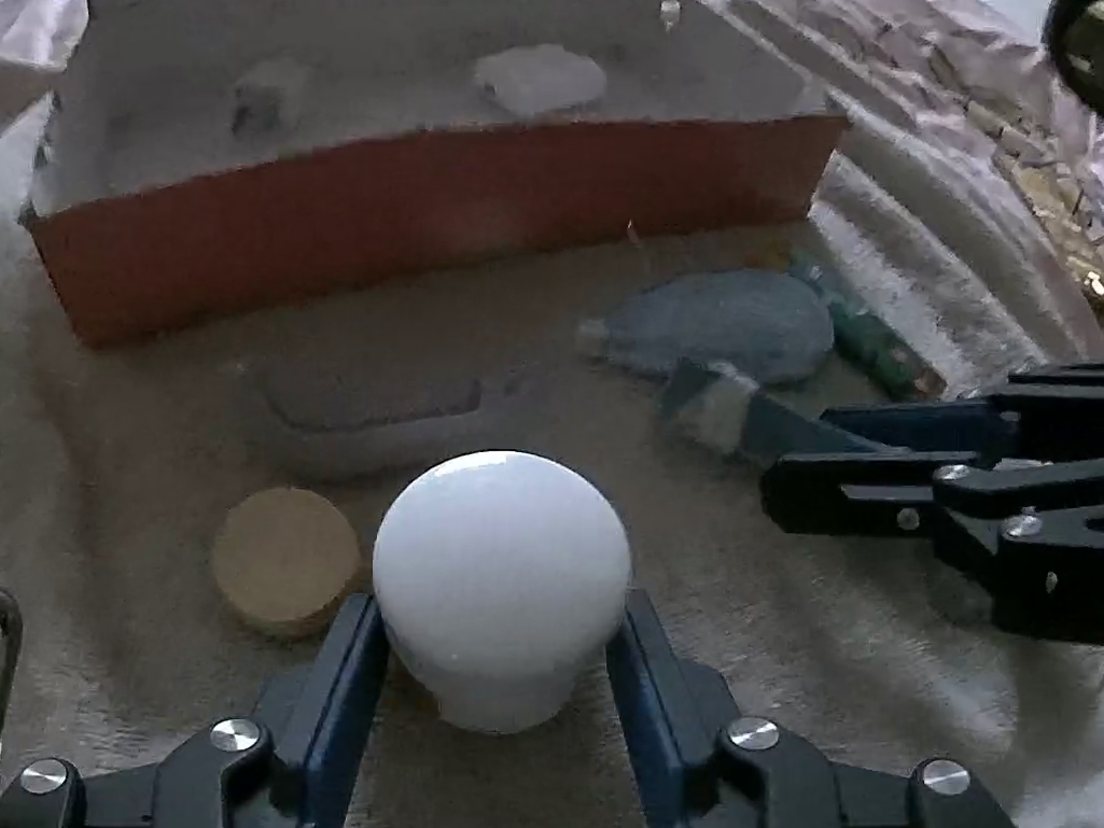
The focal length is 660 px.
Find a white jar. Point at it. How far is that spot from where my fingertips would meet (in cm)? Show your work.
Where the fingertips would meet: at (500, 612), depth ≈ 13.1 cm
White jar: at (499, 576), depth ≈ 9.5 cm
Forward = object depth - fingertip depth = 9.5 - 13.1 = -3.6 cm
Right of the fingertips ≈ 0.0 cm
Down from the fingertips ≈ -1.5 cm
Straight-line distance = sqrt(forward^2 + right^2 + down^2) = sqrt((-3.6)^2 + 0.0^2 + (-1.5)^2) = 3.9 cm
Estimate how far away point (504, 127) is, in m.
0.161
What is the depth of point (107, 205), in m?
0.134
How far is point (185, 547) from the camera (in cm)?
13.8
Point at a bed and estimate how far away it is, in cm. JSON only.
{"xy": [878, 6], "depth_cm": 50.7}
